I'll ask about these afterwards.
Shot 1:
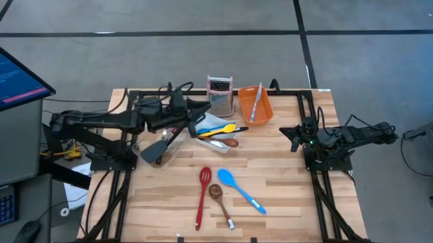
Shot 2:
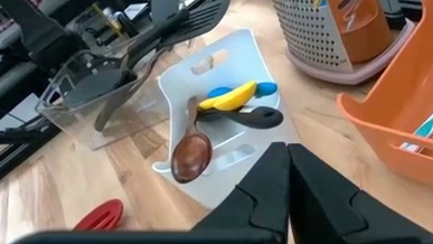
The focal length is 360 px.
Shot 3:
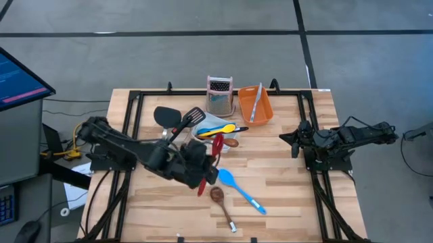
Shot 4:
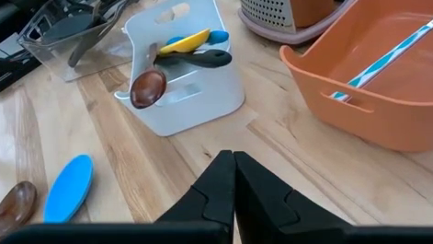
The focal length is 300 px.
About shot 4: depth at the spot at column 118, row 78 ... 0.51 metres
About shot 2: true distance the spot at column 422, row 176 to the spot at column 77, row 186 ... 0.48 metres
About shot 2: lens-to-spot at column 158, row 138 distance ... 0.55 metres
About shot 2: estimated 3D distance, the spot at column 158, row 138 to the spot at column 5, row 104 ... 0.64 metres
